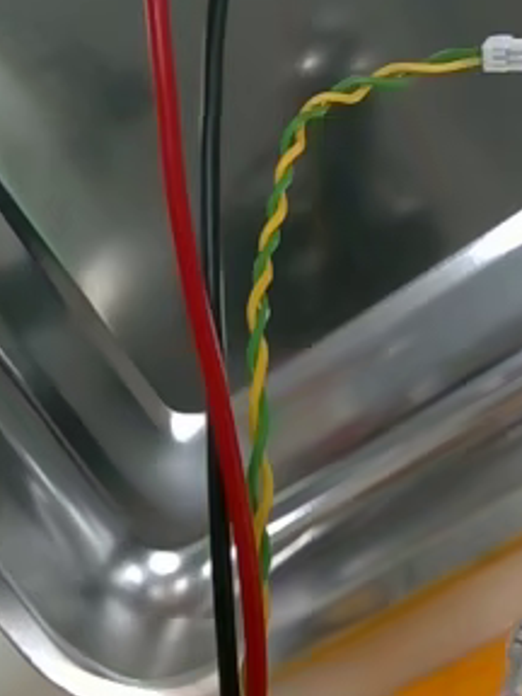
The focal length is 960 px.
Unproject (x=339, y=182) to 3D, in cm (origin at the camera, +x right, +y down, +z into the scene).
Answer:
(1.8, -3.8, 22.2)

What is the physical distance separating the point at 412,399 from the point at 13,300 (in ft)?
0.33

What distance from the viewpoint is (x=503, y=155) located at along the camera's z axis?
218 mm

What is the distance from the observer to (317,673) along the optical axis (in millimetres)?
255

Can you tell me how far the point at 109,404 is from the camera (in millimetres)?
240

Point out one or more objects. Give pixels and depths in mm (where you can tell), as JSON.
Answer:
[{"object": "connector", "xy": [511, 59], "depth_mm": 212}, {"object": "cables", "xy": [206, 180]}]

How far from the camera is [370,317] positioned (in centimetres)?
23.0

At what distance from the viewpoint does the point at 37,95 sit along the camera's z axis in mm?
222

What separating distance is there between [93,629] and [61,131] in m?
0.12

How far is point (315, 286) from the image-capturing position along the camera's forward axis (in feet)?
0.75

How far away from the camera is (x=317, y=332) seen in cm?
23.2

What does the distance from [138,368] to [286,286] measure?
0.138 ft

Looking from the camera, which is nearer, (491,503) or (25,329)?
(491,503)

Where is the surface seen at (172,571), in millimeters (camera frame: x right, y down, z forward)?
(-23, 57, 245)

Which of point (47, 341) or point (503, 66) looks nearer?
point (503, 66)

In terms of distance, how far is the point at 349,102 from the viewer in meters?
0.22

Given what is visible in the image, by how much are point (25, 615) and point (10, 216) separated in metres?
0.09

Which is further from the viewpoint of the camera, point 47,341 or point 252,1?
point 47,341
